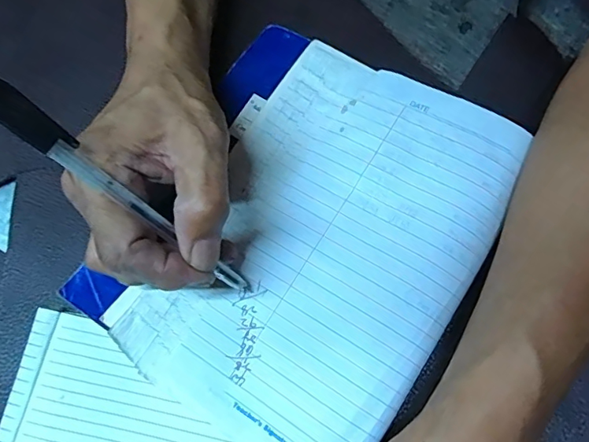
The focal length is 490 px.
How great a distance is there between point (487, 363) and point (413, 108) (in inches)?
5.64

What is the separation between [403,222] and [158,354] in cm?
14.4

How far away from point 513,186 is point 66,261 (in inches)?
9.92

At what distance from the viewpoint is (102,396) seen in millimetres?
253

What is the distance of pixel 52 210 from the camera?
298 millimetres

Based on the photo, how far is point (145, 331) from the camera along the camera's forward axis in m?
0.260

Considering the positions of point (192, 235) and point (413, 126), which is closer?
point (192, 235)

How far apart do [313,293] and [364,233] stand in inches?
1.63

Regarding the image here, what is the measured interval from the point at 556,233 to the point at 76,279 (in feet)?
0.818

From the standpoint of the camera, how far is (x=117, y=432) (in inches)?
9.76

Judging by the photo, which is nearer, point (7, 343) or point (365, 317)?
point (365, 317)

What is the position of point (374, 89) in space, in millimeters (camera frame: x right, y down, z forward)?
(46, -76, 285)

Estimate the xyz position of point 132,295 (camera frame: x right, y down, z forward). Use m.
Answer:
(-0.089, 0.041, 0.272)

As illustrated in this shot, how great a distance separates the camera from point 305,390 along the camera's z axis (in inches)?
9.30

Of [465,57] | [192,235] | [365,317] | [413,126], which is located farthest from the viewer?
[465,57]

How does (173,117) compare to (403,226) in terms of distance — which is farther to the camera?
(403,226)

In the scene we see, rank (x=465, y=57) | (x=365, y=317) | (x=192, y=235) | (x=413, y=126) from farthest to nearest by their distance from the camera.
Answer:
(x=465, y=57), (x=413, y=126), (x=365, y=317), (x=192, y=235)

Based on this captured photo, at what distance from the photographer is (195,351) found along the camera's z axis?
0.822 ft

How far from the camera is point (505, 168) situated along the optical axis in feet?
0.825

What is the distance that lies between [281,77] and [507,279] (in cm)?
17.7

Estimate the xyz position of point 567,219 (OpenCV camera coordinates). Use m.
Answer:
(0.121, 0.000, 0.212)

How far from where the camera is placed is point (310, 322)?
24.8 centimetres

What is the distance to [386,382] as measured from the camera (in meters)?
0.229
